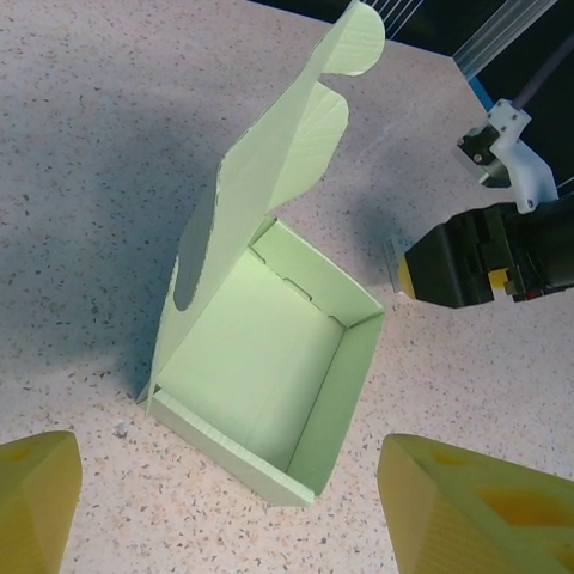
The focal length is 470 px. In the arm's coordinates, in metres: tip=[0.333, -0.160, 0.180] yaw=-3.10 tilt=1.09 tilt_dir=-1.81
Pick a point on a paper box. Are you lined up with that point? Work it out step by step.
Paper box: at (266, 341)
Going straight down, the gripper lands at: (68, 520)
Error right in the image ≈ 0.112 m
Error up in the image ≈ 0.116 m
Image right, in the arm's axes = (cos(yaw), sin(yaw)) = (cos(-3.10), sin(-3.10)) = (-0.999, -0.042)
Image up, in the arm's axes = (-sin(yaw), cos(yaw)) = (0.042, -0.999)
Move = error right × image right + error up × image up = 0.112 × (-0.999, -0.042) + 0.116 × (0.042, -0.999) = (-0.107, -0.121) m
Target = tip + move = (0.333, -0.160) + (-0.107, -0.121) = (0.226, -0.281) m
Length of the move = √((-0.107)² + (-0.121)²) = 0.162 m
Lined up (within 0.02 m)? 0.162 ≥ 0.02, so no
